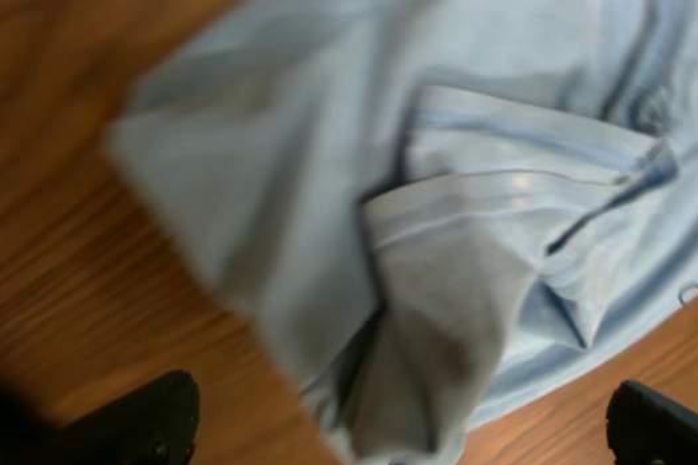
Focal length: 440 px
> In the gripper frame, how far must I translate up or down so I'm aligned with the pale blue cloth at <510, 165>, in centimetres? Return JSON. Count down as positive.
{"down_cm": -2.3}
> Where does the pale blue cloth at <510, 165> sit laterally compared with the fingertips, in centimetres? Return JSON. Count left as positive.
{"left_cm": -4.2}
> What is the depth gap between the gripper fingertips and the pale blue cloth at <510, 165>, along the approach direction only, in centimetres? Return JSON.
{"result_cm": 10.1}
